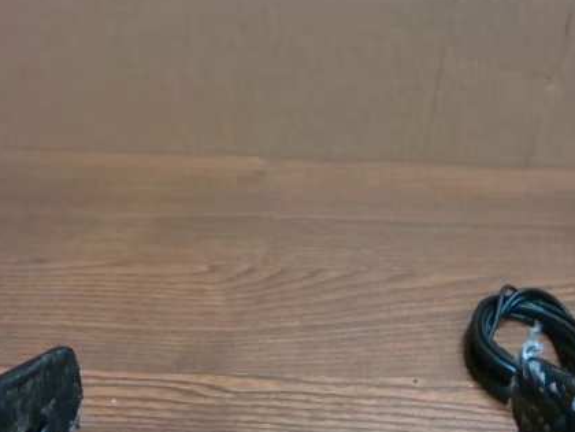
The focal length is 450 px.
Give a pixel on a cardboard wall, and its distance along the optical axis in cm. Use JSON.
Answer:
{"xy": [274, 52], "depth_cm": 56.0}

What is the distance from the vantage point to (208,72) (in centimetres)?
57.6

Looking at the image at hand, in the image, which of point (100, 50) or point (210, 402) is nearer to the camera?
point (210, 402)

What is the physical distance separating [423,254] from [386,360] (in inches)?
5.60

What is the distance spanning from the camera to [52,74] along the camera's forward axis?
0.59 meters

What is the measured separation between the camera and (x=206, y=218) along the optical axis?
0.48 m

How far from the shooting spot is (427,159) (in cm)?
61.7

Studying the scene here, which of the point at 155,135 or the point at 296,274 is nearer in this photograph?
the point at 296,274

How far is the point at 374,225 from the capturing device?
468 mm

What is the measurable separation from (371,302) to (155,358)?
172 mm

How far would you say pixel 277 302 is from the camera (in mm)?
364

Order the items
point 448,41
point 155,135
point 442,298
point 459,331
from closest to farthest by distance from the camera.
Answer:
point 459,331
point 442,298
point 448,41
point 155,135

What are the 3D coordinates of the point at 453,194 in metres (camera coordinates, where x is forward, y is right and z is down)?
(0.533, 0.202, -0.027)

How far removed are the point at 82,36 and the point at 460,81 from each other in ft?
1.58

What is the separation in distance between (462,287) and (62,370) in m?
0.35

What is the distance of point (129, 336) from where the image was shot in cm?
33.1

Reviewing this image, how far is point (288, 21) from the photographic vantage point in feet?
1.78

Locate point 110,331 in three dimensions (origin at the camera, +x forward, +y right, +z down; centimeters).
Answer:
(33.6, -13.2, 8.6)
